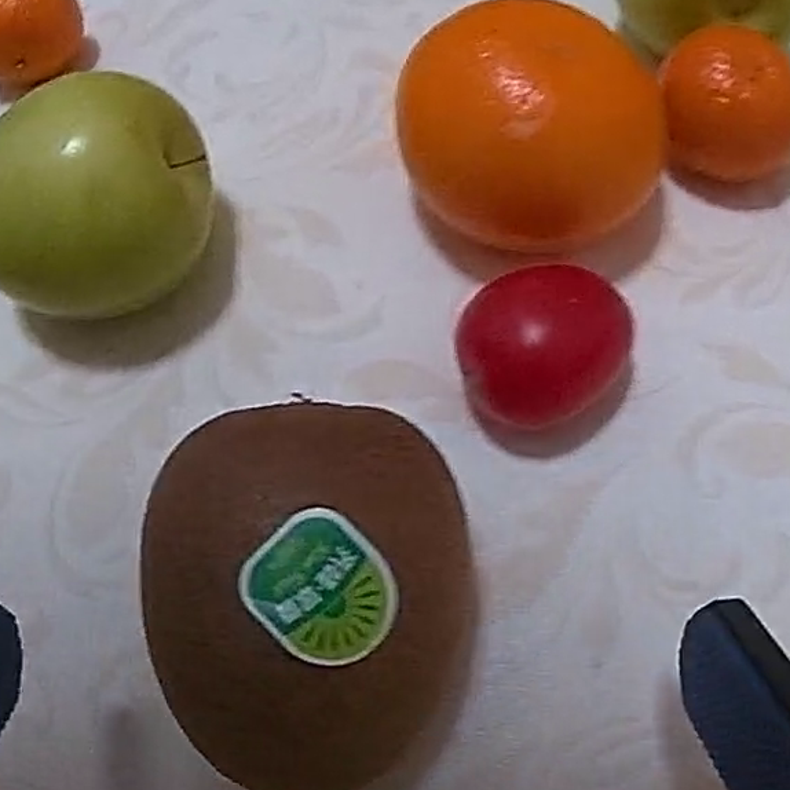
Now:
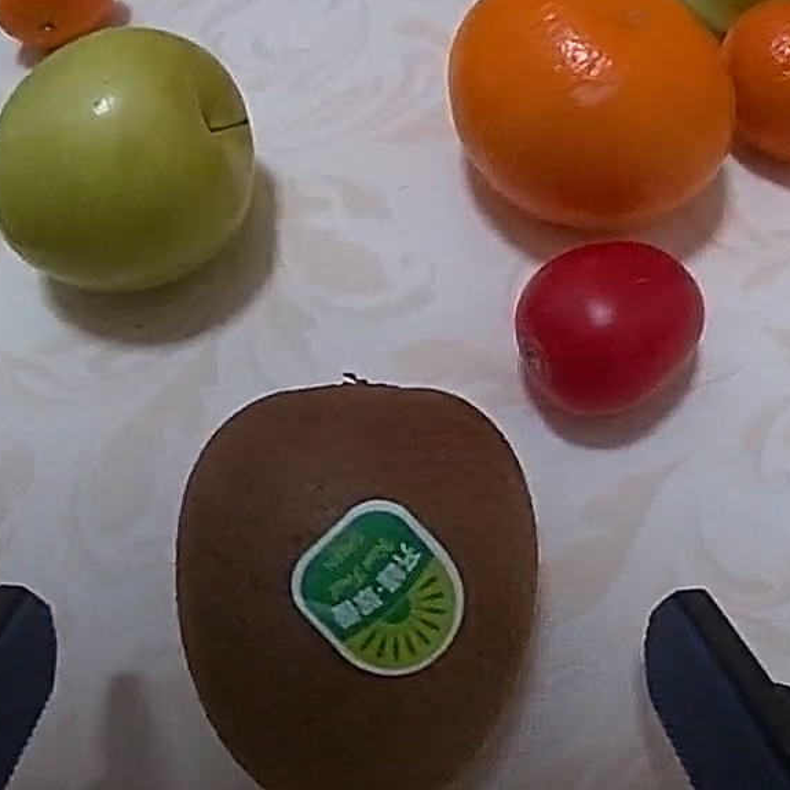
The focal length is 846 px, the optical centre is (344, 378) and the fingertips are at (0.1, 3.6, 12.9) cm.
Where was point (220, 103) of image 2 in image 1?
[180, 142]
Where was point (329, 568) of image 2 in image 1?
[272, 570]
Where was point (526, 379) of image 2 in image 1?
[467, 395]
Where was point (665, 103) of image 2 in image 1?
[596, 134]
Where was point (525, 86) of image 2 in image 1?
[463, 120]
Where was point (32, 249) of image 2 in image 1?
[7, 281]
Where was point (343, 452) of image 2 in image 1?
[286, 465]
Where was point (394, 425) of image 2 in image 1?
[334, 440]
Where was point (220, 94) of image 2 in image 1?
[180, 133]
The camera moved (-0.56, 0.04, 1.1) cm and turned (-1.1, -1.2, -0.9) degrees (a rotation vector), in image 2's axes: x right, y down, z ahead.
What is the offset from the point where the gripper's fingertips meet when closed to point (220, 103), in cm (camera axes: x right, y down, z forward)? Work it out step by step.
Same point in image 1: (180, 142)
Lens distortion: small
With the camera's turn undone = (180, 142) rotated by (1.1, 1.2, 0.9) degrees = (201, 123)
Shift in y = 123 - 103 = 20 px
Pixels from centre = 123 - 378 = -255 px
Depth = (focal length * move down - pixels from centre * move ahead) / shift = (846 * 0.04 - (-255) * 1.1) / 20 = (33.84 - (-280.5)) / 20 = 314.34 / 20 = 15.7 cm
Right of the camera ~ -2.4 cm
Down from the camera ~ -5.3 cm
From the fingertips = (right, down, depth) - fingertips = (-2.4, -5.3, 15.7) - (0.1, 3.6, 12.9) = (-2.5, -8.9, 2.8) cm
Is that point where the fingertips would close? no
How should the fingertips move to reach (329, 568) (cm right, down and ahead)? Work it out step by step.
Same point in image 1: (272, 570)
Lens distortion: small
With the camera's turn undone = (272, 570) rotated by (1.1, 1.2, 0.9) degrees = (287, 552)
Shift in x = 287 - 329 = -42 px
Pixels from centre = 287 - 344 = -57 px
Depth = (focal length * move right - pixels from centre * move ahead) / shift = (846 * (-0.56) - (-57) * 1.1) / (-42) = (-473.76 - (-62.7)) / (-42) = -411.06 / (-42) = 9.8 cm
Right of the camera = (x - centre x) * depth / focal length = (329 - 344) * 9.8 / 846 = -0.2 cm
Down from the camera = (y - centre y) * depth / focal length = (568 - 378) * 9.8 / 846 = 2.2 cm
From the fingertips = (right, down, depth) - fingertips = (-0.2, 2.2, 9.8) - (0.1, 3.6, 12.9) = (-0.3, -1.4, -3.1) cm
Is that point where the fingertips would close? no
